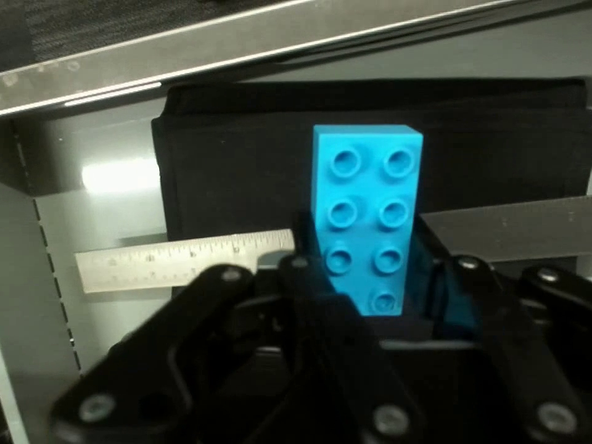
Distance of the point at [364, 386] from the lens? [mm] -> Its depth is about 73 millimetres.
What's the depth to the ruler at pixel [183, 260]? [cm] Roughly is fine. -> Depth: 24 centimetres.
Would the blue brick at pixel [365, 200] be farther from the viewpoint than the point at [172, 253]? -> no
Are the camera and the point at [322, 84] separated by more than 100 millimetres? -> yes
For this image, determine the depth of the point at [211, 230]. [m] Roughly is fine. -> That's 0.26 metres.
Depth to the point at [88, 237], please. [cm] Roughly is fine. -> The depth is 30 centimetres.
